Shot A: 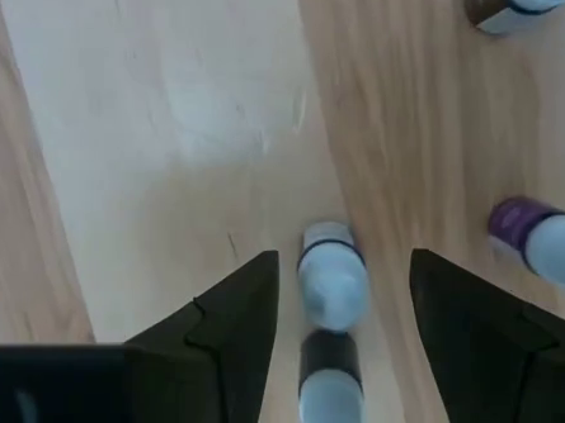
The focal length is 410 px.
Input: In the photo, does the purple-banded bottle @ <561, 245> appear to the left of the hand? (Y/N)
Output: N
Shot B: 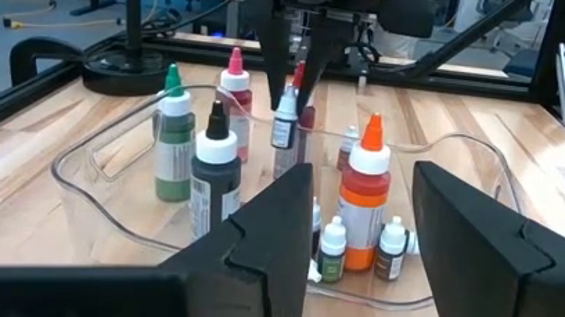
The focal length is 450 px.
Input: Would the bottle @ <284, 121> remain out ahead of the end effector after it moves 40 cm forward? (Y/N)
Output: N
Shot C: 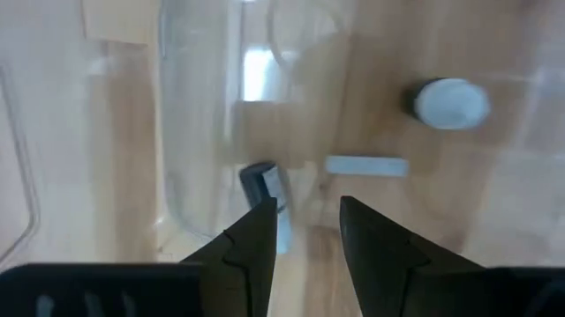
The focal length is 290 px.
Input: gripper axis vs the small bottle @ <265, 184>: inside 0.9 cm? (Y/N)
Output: N
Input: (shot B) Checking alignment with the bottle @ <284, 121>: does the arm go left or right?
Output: left
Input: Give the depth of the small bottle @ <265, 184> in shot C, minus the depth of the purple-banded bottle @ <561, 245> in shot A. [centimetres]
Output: 4.7 cm
